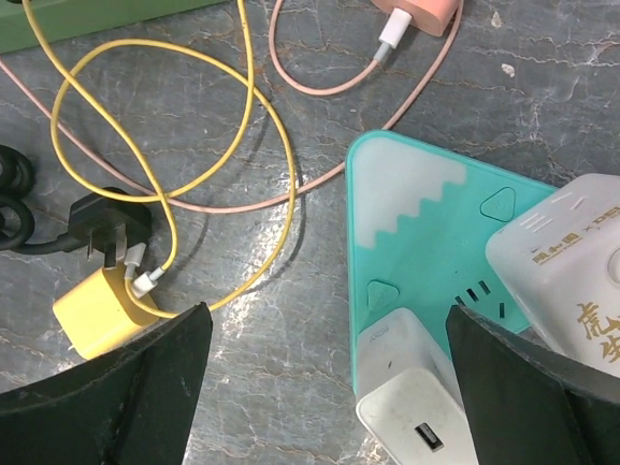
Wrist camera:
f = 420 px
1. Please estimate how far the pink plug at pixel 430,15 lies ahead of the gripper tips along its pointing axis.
Around 12.9 cm forward.
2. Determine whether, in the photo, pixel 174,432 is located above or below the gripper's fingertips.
Pixel 174,432 appears below the gripper's fingertips in the photo.
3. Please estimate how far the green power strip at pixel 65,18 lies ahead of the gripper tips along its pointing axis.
Around 16.5 cm forward.
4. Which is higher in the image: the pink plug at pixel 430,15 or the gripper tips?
In the image, the pink plug at pixel 430,15 appears higher than the gripper tips.
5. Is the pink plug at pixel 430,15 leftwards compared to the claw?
no
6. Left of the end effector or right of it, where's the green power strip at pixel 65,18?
Pretty sure it's left.
